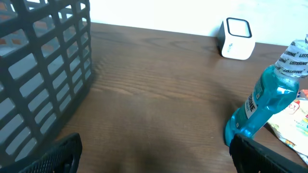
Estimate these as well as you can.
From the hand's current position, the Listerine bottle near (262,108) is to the right.
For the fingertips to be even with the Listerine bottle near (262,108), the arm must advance 8.8 centimeters.
